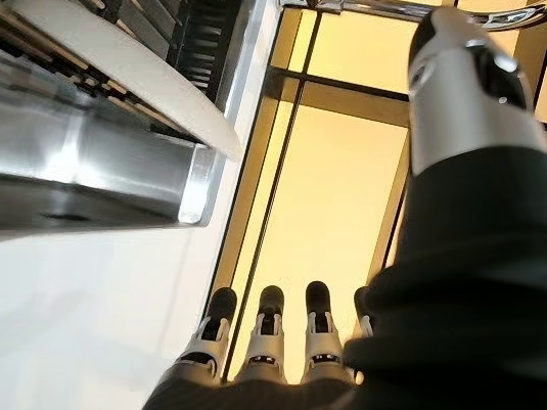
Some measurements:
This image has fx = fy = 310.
the point at <401, 58> camera range: 50 cm
depth at the point at <294, 286>: 52 cm
the point at <249, 283> distance to camera: 53 cm
the point at <401, 58> → the point at <294, 286> length: 41 cm
the point at <185, 327> distance from viewpoint: 51 cm
measured distance the point at <249, 283> to the point at <185, 327>: 12 cm
